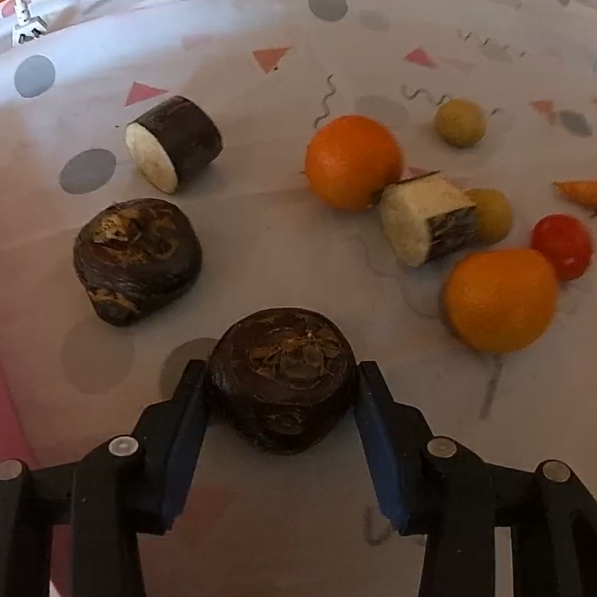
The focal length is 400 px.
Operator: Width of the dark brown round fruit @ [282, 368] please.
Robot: 4.1 cm
